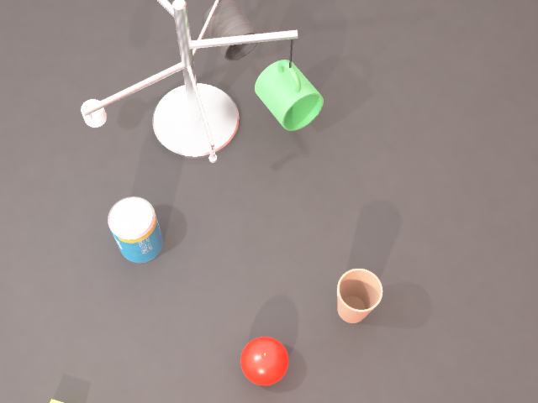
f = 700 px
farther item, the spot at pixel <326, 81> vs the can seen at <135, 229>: the spot at pixel <326, 81>
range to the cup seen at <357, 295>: 115 centimeters
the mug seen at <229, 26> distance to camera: 118 centimeters
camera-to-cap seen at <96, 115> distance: 111 centimeters
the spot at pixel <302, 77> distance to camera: 118 centimeters
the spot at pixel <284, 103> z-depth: 116 centimeters
